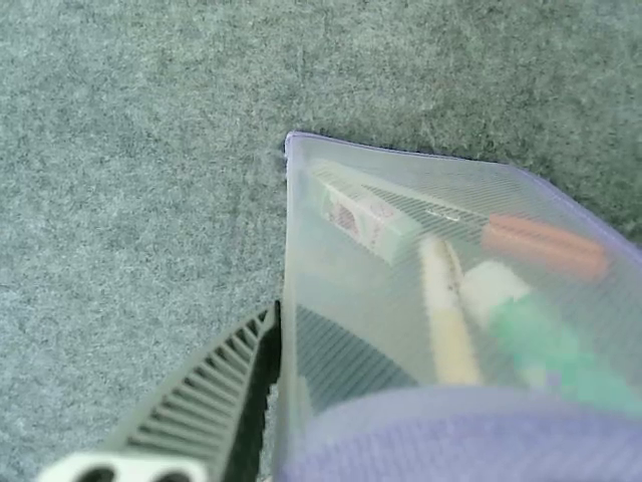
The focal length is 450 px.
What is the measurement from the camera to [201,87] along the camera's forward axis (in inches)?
9.68

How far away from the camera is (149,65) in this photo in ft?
0.80

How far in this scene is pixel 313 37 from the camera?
0.804 feet

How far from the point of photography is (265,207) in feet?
0.82

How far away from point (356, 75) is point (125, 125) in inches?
5.04

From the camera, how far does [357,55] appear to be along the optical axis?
0.25 meters

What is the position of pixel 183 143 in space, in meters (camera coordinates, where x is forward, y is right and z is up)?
(0.248, -0.074, 0.054)

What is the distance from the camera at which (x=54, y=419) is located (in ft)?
0.84

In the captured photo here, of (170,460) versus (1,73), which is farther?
(1,73)

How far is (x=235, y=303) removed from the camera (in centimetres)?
25.3

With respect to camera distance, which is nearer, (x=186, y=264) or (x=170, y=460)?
(x=170, y=460)

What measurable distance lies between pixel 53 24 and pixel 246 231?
0.495 feet

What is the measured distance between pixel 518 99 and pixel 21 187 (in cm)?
27.5

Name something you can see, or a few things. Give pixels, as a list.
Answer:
- stationery [451,291]
- pouch [331,272]

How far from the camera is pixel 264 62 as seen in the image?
0.24 m

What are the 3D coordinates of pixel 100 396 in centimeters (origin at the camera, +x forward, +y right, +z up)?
(25.5, -12.3, -8.7)

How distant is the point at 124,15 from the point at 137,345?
0.588ft
